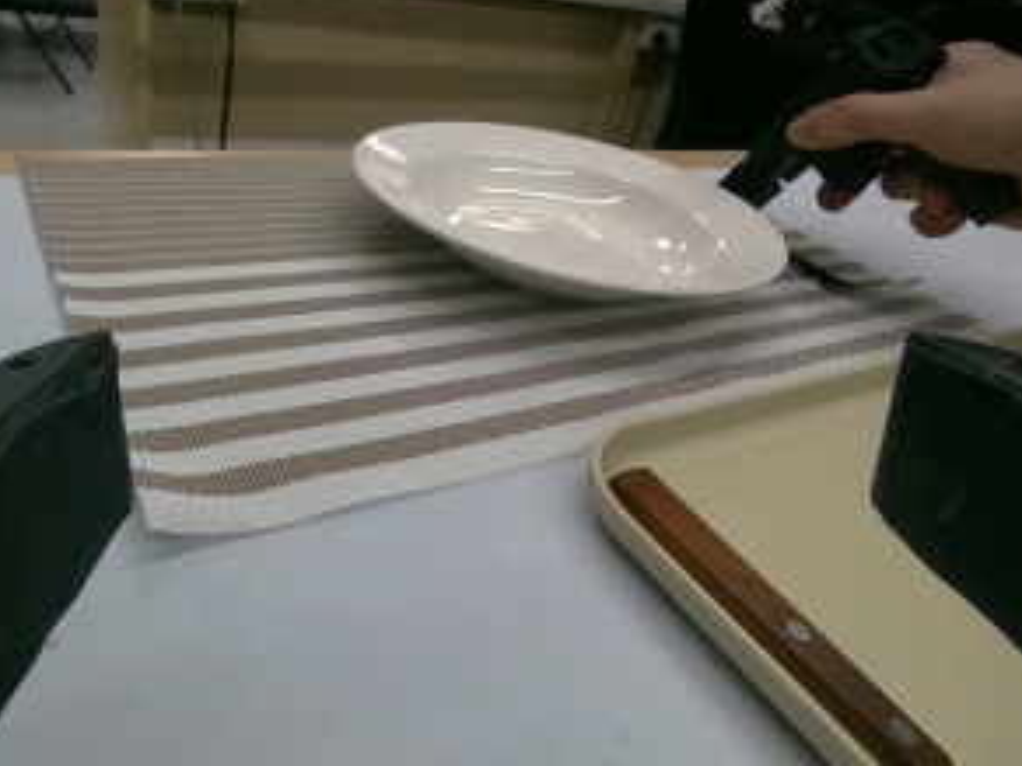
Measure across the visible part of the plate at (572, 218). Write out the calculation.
Actual span: about 19.9 cm
Edge pixels: (351, 158), (777, 271)
Span in the image = sqrt((777 - 351)^2 + (271 - 158)^2) = 441 px
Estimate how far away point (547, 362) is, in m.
0.30
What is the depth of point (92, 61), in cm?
325.1
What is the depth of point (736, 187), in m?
0.44
